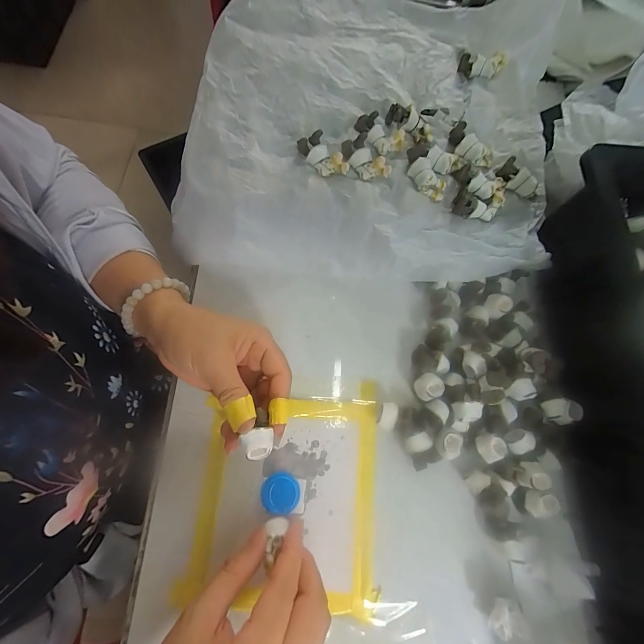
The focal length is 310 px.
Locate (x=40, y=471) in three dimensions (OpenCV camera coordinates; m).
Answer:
(-0.172, 0.092, 0.189)

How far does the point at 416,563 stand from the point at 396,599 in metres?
0.028

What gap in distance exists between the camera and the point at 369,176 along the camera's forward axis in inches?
11.53

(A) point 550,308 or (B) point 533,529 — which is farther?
(A) point 550,308

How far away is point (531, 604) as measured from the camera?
9.28 inches

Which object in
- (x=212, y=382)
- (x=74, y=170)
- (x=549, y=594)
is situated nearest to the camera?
(x=212, y=382)

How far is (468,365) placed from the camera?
25.1 centimetres

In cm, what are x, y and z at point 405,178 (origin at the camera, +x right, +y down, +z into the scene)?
(7.9, -13.5, 29.3)

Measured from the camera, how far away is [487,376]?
0.250 metres

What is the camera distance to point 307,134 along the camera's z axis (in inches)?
11.65

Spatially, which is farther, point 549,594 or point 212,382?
point 549,594

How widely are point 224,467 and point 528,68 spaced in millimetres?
613

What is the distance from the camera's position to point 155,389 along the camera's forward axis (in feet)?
1.066

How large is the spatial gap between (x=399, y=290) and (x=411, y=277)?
0.016m

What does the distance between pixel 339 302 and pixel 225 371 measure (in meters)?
0.126

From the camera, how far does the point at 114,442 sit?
0.823ft

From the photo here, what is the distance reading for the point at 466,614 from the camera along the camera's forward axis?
0.236 metres

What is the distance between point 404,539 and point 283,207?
0.300 metres

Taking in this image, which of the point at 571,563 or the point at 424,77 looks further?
the point at 424,77

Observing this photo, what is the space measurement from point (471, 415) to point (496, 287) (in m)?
0.125

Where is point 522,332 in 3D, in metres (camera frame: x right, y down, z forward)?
(0.181, 0.010, 0.281)

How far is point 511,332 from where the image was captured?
278 mm

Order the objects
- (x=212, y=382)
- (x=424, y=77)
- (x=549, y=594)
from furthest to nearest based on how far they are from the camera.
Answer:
(x=424, y=77) → (x=549, y=594) → (x=212, y=382)
